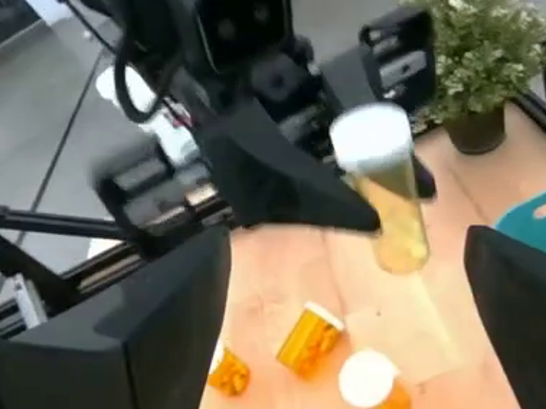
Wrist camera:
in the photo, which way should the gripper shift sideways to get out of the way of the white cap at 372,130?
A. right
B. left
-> B. left
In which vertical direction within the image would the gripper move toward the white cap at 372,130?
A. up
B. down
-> A. up
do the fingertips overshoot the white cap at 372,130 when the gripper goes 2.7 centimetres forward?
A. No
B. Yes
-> A. No
